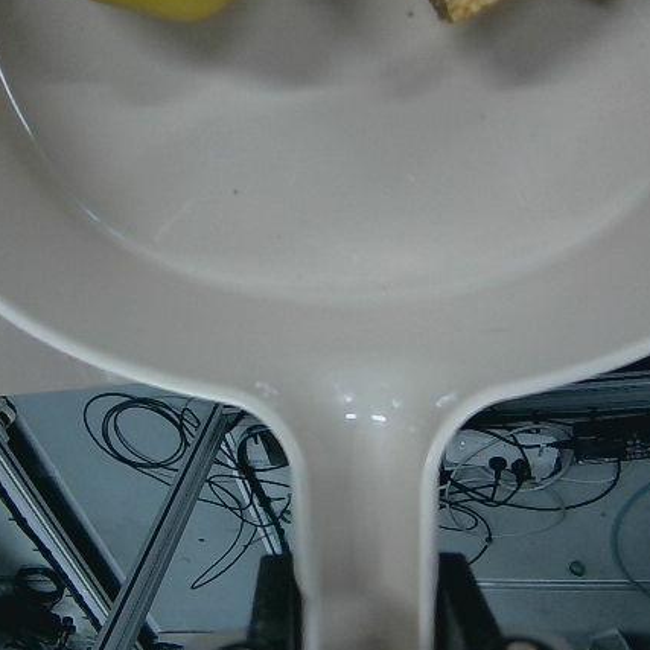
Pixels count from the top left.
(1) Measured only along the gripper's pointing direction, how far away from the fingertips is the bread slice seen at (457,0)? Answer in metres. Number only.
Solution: 0.019
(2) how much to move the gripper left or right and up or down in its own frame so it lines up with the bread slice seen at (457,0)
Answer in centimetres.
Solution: right: 2.3; up: 13.9
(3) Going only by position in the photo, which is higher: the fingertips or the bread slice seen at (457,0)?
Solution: the bread slice seen at (457,0)
